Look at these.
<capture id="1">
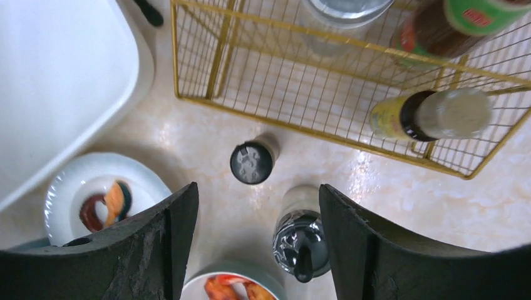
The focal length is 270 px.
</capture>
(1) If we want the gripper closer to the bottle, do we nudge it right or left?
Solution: right
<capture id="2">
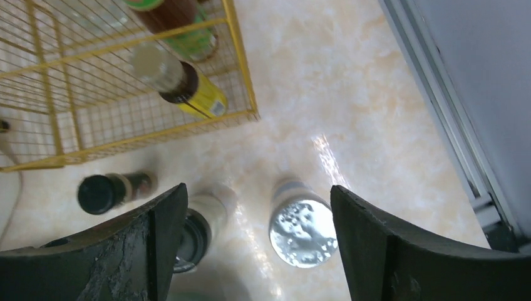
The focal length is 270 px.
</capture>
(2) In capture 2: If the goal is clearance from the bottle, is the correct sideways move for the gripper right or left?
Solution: right
